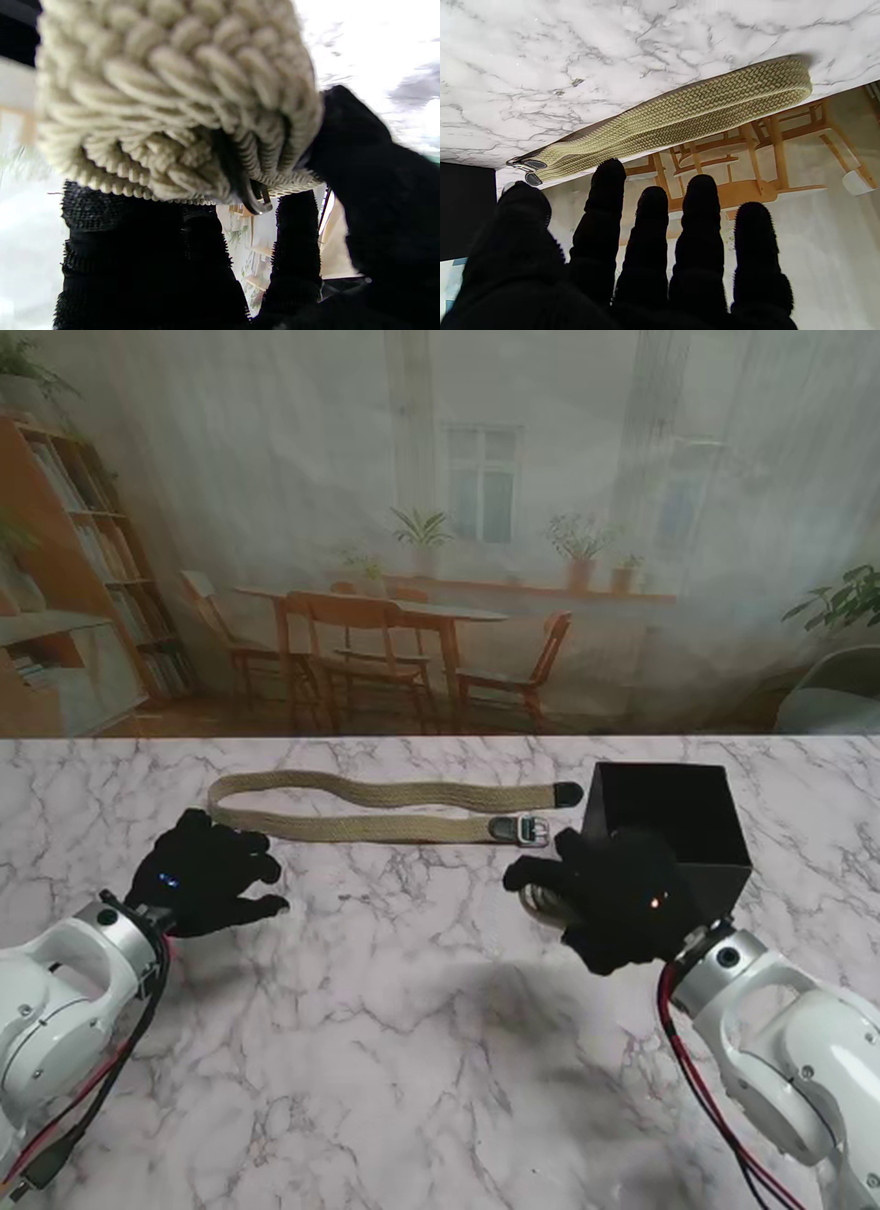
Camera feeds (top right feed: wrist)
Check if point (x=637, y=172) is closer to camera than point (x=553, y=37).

no

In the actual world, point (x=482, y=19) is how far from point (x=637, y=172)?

around 0.540 m

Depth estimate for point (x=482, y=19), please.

around 0.147 m

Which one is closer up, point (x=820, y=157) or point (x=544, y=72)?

point (x=544, y=72)

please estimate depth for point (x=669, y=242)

around 0.600 m

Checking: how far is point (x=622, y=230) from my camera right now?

around 0.643 m

